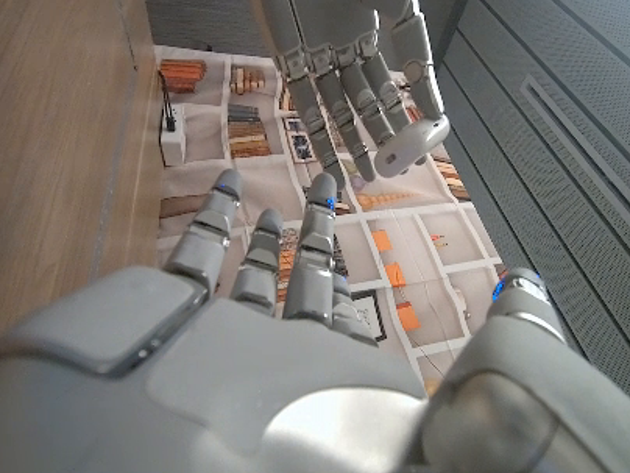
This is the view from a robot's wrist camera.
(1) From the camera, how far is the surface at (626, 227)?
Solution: Looks like 1.156 m.
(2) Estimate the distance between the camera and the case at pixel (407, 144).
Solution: 0.219 m from the camera.
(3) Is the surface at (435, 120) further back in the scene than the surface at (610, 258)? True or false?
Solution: false
